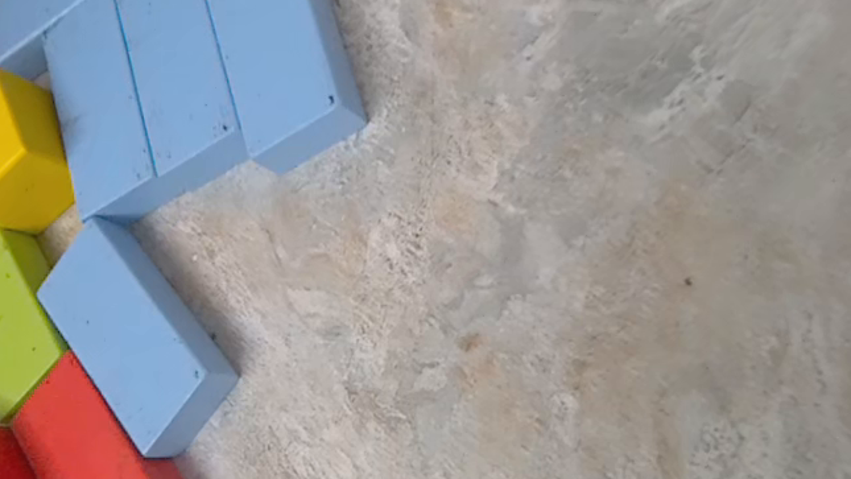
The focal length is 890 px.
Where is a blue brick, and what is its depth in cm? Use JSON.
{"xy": [164, 375], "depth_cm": 23.5}
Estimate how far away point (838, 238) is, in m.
0.179
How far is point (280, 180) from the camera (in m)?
0.246
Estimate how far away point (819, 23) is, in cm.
18.6
